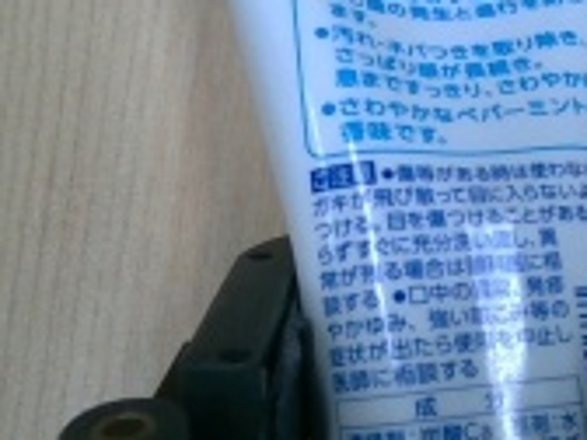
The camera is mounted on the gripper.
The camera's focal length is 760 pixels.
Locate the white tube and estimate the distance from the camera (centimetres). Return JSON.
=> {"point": [459, 274], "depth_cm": 7.4}
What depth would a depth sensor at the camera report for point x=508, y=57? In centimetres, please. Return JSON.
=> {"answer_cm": 7.9}
